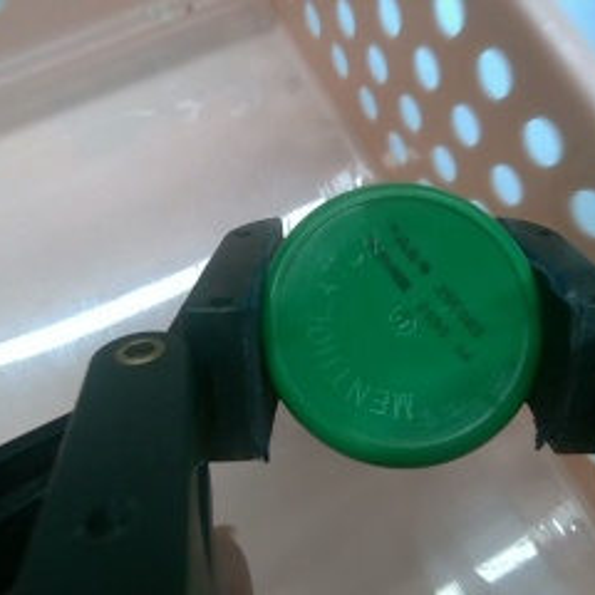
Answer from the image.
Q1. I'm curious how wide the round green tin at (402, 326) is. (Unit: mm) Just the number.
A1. 43

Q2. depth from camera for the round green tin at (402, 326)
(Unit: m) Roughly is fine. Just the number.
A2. 0.08

